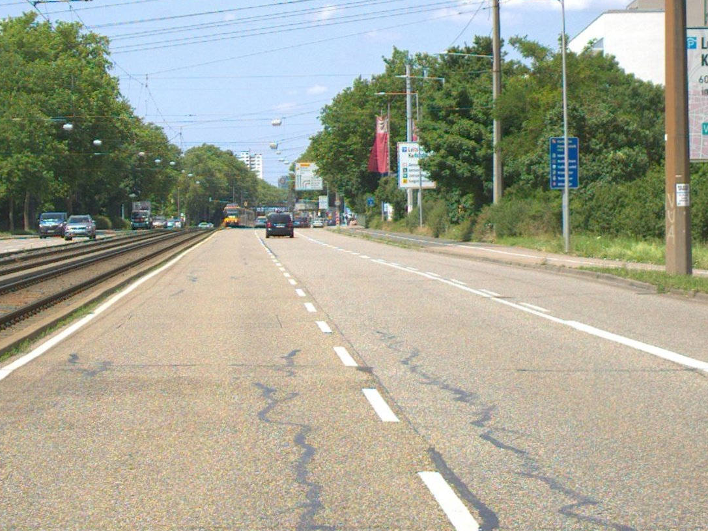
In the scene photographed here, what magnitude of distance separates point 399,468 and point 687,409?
4543mm

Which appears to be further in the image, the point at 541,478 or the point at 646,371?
the point at 646,371

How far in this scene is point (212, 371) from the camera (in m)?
20.9

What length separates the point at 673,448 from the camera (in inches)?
564

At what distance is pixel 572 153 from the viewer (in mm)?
80003

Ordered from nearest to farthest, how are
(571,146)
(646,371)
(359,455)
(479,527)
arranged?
(479,527)
(359,455)
(646,371)
(571,146)

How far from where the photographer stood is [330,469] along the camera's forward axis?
43.1ft

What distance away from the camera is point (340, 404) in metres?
17.4

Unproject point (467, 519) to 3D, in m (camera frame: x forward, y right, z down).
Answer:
(11.05, 0.56, 1.24)

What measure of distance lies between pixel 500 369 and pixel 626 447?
272 inches

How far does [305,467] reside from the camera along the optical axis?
13.3 metres

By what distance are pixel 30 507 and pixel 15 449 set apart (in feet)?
8.85

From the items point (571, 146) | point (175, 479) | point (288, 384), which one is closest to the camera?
point (175, 479)

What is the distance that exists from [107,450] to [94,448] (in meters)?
0.10

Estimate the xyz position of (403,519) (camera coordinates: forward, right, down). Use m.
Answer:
(11.04, 0.24, 1.24)

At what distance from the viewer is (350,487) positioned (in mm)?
12343

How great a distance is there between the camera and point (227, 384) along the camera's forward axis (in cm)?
1925

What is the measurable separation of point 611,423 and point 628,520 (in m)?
5.01

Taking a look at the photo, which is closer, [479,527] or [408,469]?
[479,527]

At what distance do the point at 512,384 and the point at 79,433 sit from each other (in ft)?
17.9

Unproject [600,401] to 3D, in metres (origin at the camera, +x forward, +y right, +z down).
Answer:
(18.06, 1.99, 1.08)

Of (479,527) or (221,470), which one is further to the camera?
(221,470)

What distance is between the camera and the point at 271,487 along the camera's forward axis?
12.3m
